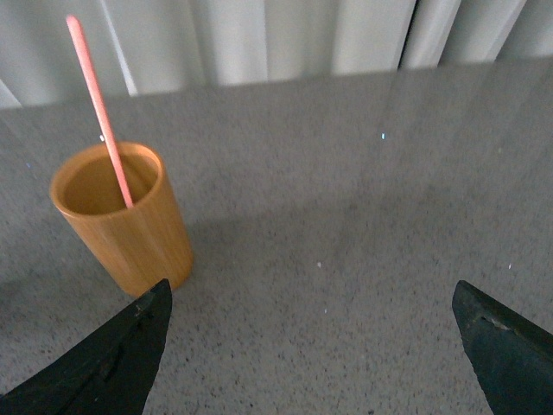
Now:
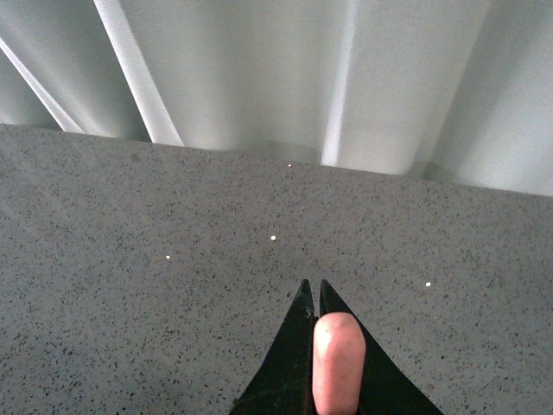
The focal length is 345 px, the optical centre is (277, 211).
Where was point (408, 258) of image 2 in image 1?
[186, 126]
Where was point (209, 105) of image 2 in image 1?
[31, 66]
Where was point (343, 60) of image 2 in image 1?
[105, 14]
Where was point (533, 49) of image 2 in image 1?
out of view
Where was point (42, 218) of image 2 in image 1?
out of view
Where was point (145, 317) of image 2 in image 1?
[21, 195]
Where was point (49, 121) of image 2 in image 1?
out of view
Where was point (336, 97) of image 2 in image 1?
[113, 40]
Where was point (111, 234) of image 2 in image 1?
out of view
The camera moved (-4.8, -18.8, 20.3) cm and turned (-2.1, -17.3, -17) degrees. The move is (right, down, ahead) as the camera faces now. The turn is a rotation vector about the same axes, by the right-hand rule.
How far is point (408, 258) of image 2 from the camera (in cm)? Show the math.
Same point in image 1: (186, 126)
Lens distortion: small
Corrected for the turn = (186, 126) rotated by (2.1, 17.3, 17) degrees = (320, 107)
Disparity in y = 107 - 258 = -151 px
Pixels from centre = 107 - 211 = -104 px
Depth = (focal length * move down - pixels from centre * move ahead) / disparity = (345 * (-18.8) - (-104) * 20.3) / (-151) = (-6486 - (-2111.2)) / (-151) = -4374.8 / (-151) = 29.0 cm
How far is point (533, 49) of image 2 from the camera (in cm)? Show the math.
Same point in image 1: out of view, so can't triangulate
Estimated depth: about 23.7 cm
